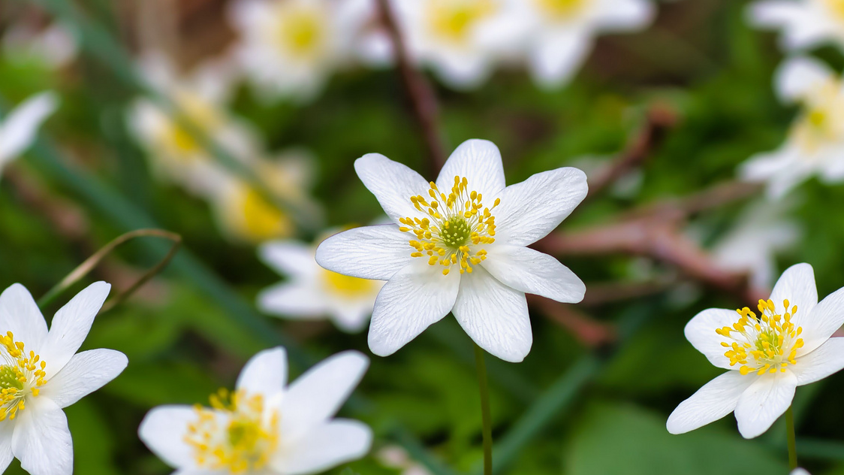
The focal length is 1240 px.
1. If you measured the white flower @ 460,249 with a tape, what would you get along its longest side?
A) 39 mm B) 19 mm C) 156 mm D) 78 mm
A
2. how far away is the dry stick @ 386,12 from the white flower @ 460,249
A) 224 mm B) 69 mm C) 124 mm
C
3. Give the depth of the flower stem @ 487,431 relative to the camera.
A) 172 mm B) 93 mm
A
